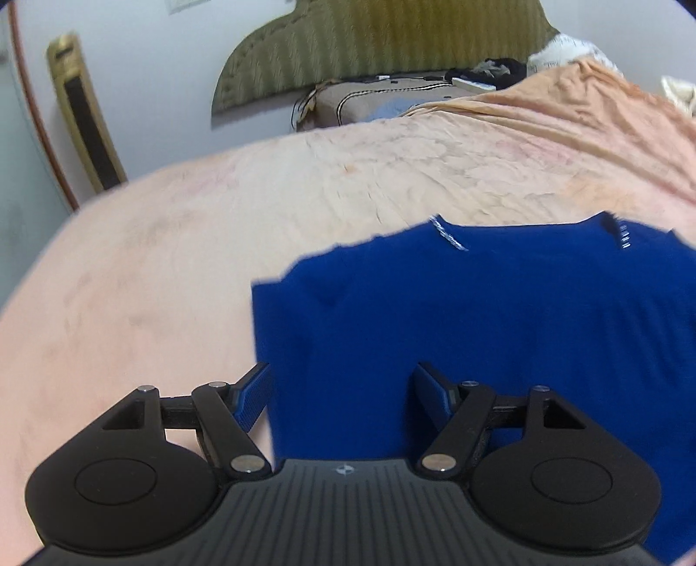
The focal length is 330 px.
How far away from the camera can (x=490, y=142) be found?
40.4cm

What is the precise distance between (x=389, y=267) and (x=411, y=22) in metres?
1.37

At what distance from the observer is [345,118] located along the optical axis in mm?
828

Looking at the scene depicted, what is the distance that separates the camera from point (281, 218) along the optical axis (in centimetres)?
31.1

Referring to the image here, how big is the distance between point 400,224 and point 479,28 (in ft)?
5.04

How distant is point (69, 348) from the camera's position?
0.22m

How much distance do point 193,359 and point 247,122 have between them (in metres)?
1.21

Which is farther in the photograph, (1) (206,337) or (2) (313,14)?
(2) (313,14)

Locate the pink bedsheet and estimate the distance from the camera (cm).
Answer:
[218,227], 31.9 cm

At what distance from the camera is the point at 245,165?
1.444 feet

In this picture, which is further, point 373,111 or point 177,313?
point 373,111

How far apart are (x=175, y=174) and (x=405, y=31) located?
1170 mm

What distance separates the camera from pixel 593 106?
1.386 ft

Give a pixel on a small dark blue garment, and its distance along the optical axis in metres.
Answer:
[500, 314], 0.180 metres

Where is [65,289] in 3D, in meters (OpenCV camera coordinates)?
(-0.340, 0.000, 0.287)

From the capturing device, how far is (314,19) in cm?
90.9

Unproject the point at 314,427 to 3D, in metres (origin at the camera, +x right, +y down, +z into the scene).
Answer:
(-0.014, 0.067, 0.148)

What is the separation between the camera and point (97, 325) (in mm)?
235

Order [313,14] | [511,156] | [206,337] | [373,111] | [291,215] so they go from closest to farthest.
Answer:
1. [206,337]
2. [291,215]
3. [511,156]
4. [373,111]
5. [313,14]
